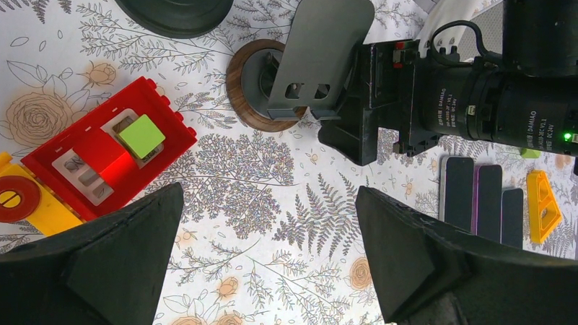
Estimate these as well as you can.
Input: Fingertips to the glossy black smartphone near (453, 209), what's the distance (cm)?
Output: 41.3
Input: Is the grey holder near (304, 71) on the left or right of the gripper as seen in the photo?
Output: right
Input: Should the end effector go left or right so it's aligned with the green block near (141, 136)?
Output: left
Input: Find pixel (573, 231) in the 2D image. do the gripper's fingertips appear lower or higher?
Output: Higher.
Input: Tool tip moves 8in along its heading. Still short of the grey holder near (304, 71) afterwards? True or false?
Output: False.
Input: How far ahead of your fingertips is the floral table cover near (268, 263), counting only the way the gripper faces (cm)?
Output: 3.9
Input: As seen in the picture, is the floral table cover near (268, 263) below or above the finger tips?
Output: Below.
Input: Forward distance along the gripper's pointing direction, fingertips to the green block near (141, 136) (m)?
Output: 0.080
